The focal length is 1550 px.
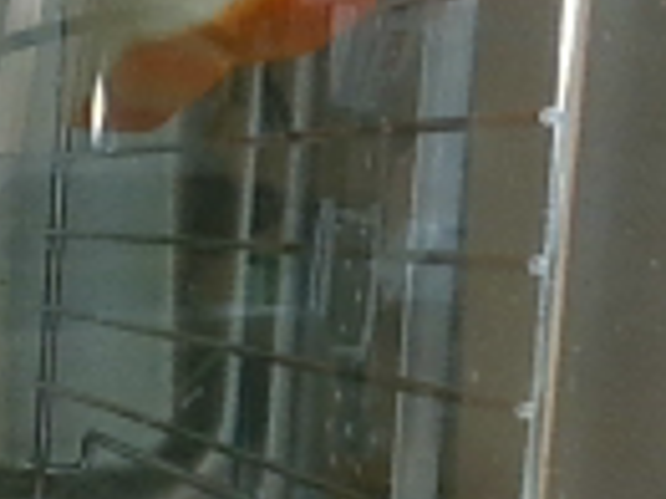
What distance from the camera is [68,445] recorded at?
0.381m

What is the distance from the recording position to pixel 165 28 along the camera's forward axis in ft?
0.815

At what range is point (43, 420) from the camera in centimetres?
37.9

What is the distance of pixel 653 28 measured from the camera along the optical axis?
206mm

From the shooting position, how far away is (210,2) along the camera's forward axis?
233 mm

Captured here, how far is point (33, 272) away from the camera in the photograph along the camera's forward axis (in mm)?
378
